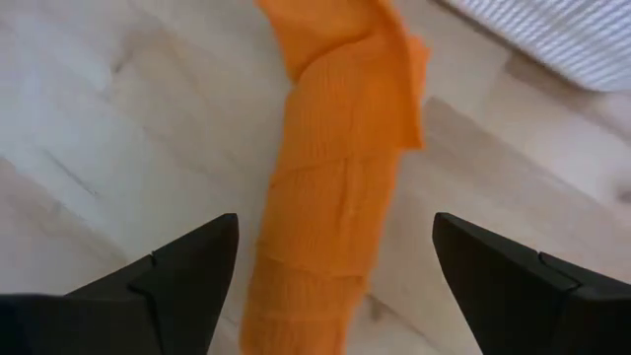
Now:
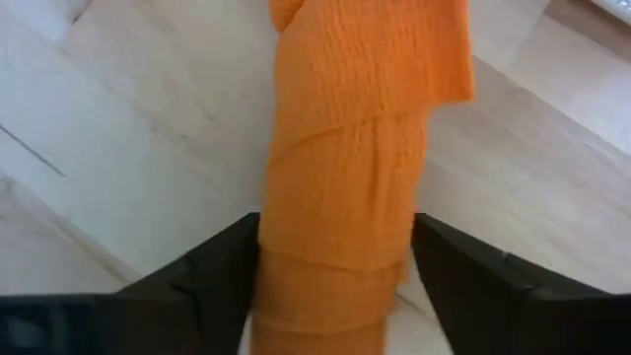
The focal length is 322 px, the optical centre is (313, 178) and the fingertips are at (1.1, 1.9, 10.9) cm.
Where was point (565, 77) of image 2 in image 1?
[523, 123]
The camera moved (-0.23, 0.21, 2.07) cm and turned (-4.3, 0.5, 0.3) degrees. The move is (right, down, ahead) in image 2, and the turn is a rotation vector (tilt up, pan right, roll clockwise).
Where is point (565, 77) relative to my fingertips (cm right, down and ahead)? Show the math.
Same point in image 1: (523, 123)
Lens distortion: small
With the camera's turn undone = (523, 123) rotated by (4.3, -0.5, -0.3) degrees = (522, 97)
Parallax in x = 522 − 565 = -43 px
Pixels from centre = 522 − 313 = 209 px
Depth = (focal length × move right − pixels from centre × move ahead) ÷ parallax = (322 × (-0.23) − 209 × 2.07) ÷ (-43) = (-74.06 − 432.63) ÷ (-43) = -506.69 ÷ (-43) = 11.8 cm
Right of the camera ≈ 9.4 cm
Down from the camera ≈ -3.7 cm
Offset = (right, down, depth) − fingertips = (9.4, -3.7, 11.8) − (1.1, 1.9, 10.9) = (8.3, -5.6, 0.9) cm
Is that point where the fingertips would close? no
